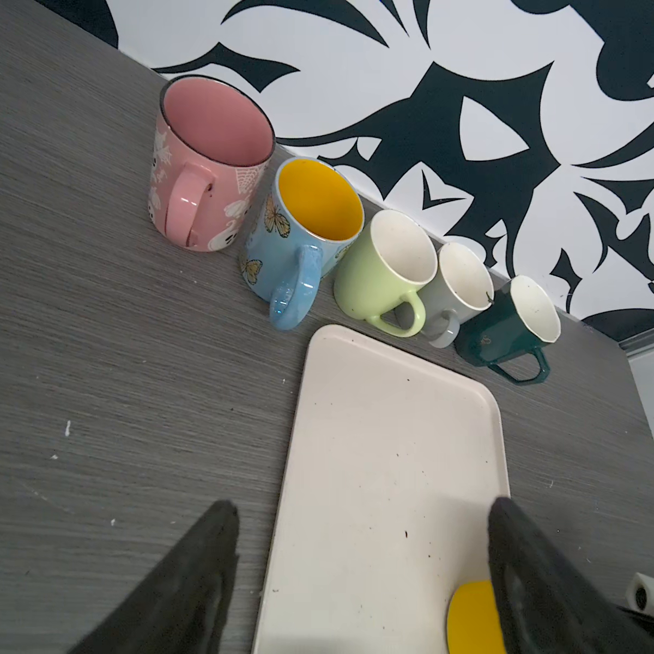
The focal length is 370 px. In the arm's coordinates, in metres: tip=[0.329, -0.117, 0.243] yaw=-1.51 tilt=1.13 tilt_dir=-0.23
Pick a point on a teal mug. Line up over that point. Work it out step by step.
Teal mug: pixel (507, 332)
Going straight down, the gripper lands at: (189, 556)
Error right in the picture ~ 0.285 m
Error up in the picture ~ 0.206 m
Picture right, in the arm's axes = (cos(yaw), sin(yaw)) = (cos(-1.51), sin(-1.51)) = (0.061, -0.998)
Picture up, in the arm's axes = (-sin(yaw), cos(yaw)) = (0.998, 0.061)
Move = error right * picture right + error up * picture up = 0.285 * (0.061, -0.998) + 0.206 * (0.998, 0.061) = (0.223, -0.272) m
Goal = tip + move = (0.329, -0.117) + (0.223, -0.272) = (0.552, -0.389) m
Distance to move = sqrt(0.223**2 + (-0.272)**2) = 0.352 m
Lined up to begin with (within 0.02 m)? 0.352 >= 0.02, so no
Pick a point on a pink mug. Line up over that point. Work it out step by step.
Pink mug: pixel (213, 139)
Going straight down, the gripper lands at: (189, 556)
Error right in the picture ~ -0.064 m (as if seen from straight overhead; perspective puts the point's pixel right of the landing spot)
Error up in the picture ~ 0.298 m
Picture right, in the arm's axes = (cos(yaw), sin(yaw)) = (cos(-1.51), sin(-1.51)) = (0.061, -0.998)
Picture up, in the arm's axes = (-sin(yaw), cos(yaw)) = (0.998, 0.061)
Move = error right * picture right + error up * picture up = -0.064 * (0.061, -0.998) + 0.298 * (0.998, 0.061) = (0.293, 0.082) m
Goal = tip + move = (0.329, -0.117) + (0.293, 0.082) = (0.622, -0.035) m
Distance to move = sqrt(0.293**2 + 0.082**2) = 0.304 m
Lined up to begin with (within 0.02 m)? 0.304 >= 0.02, so no
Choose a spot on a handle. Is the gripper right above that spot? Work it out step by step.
Handle: pixel (293, 296)
Going straight down, the gripper lands at: (189, 556)
Error right in the picture ~ 0.025 m
Error up in the picture ~ 0.162 m
Picture right, in the arm's axes = (cos(yaw), sin(yaw)) = (cos(-1.51), sin(-1.51)) = (0.061, -0.998)
Picture up, in the arm's axes = (-sin(yaw), cos(yaw)) = (0.998, 0.061)
Move = error right * picture right + error up * picture up = 0.025 * (0.061, -0.998) + 0.162 * (0.998, 0.061) = (0.163, -0.015) m
Goal = tip + move = (0.329, -0.117) + (0.163, -0.015) = (0.492, -0.132) m
Distance to move = sqrt(0.163**2 + (-0.015)**2) = 0.164 m
Lined up (within 0.02 m)? 0.164 >= 0.02, so no
